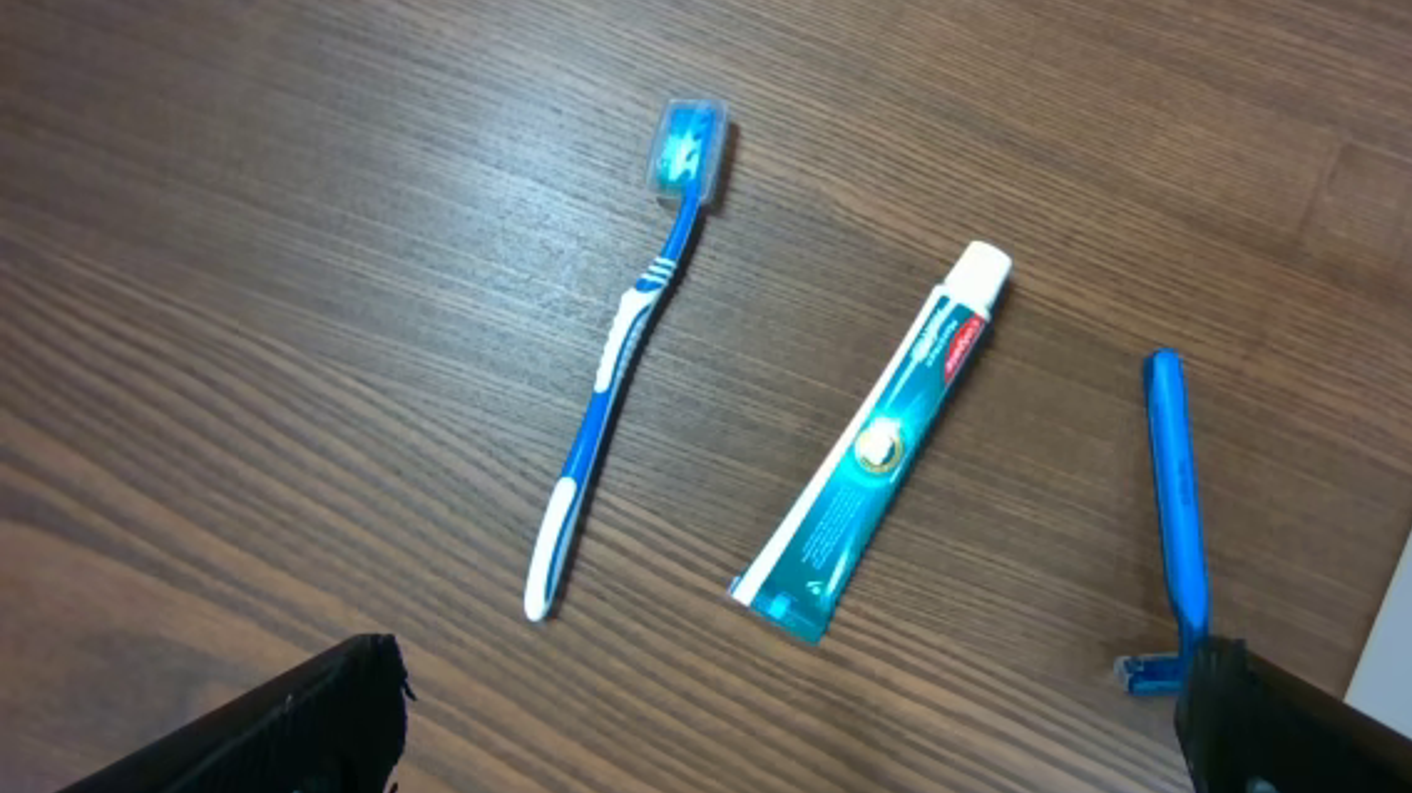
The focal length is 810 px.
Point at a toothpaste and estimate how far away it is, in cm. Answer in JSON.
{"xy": [786, 587], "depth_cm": 26.9}
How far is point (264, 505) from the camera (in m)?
0.279
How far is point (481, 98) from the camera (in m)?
0.291
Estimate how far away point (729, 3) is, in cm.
29.3
